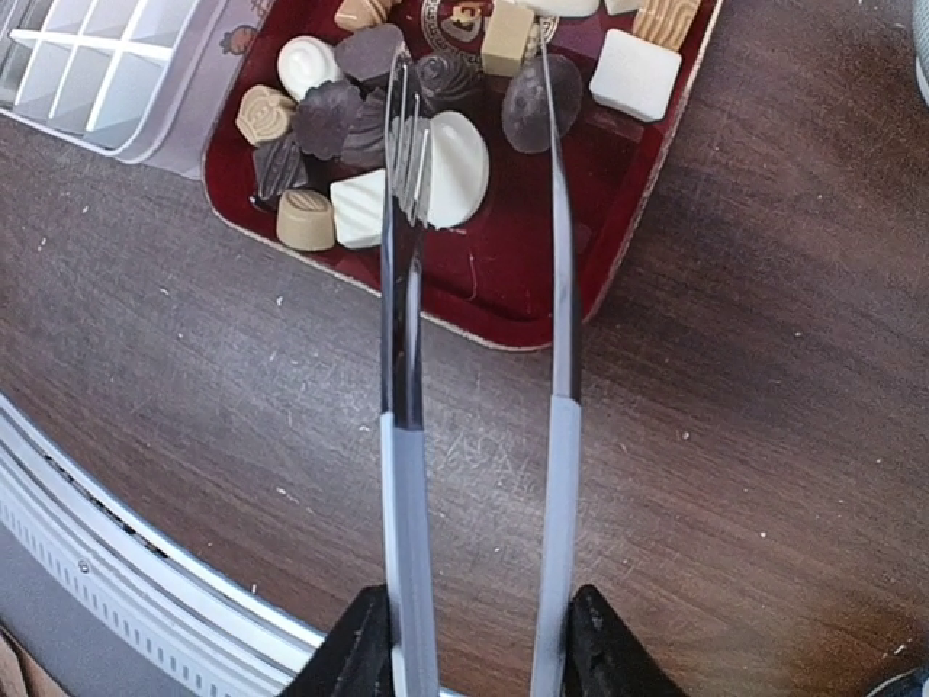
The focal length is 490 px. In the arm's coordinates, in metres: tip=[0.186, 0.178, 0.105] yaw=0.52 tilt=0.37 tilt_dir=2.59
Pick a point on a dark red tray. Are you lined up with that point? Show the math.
Dark red tray: pixel (488, 275)
Spot straight below the gripper: (523, 461)
Gap right in the image ≈ -0.012 m
Gap up in the image ≈ 0.071 m
Image right, in the arm's axes = (cos(yaw), sin(yaw)) = (cos(0.52), sin(0.52)) = (0.868, 0.497)
Image up, in the arm's axes = (-sin(yaw), cos(yaw)) = (-0.497, 0.868)
Move = gap right * image right + gap up * image up = -0.012 * (0.868, 0.497) + 0.071 * (-0.497, 0.868) = (-0.046, 0.056) m
Goal = tip + move = (0.186, 0.178) + (-0.046, 0.056) = (0.140, 0.234) m
Distance to move = sqrt((-0.046)^2 + 0.056^2) = 0.072 m
Lined up (within 0.02 m)? 0.072 >= 0.02, so no
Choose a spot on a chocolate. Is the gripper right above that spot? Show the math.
Chocolate: pixel (324, 116)
Spot straight below the gripper: (523, 461)
Gap right in the image ≈ -0.067 m
Gap up in the image ≈ 0.132 m
Image right, in the arm's axes = (cos(yaw), sin(yaw)) = (cos(0.52), sin(0.52)) = (0.868, 0.497)
Image up, in the arm's axes = (-sin(yaw), cos(yaw)) = (-0.497, 0.868)
Move = gap right * image right + gap up * image up = -0.067 * (0.868, 0.497) + 0.132 * (-0.497, 0.868) = (-0.124, 0.081) m
Goal = tip + move = (0.186, 0.178) + (-0.124, 0.081) = (0.062, 0.259) m
Distance to move = sqrt((-0.124)^2 + 0.081^2) = 0.148 m
Lined up (within 0.02 m)? 0.148 >= 0.02, so no
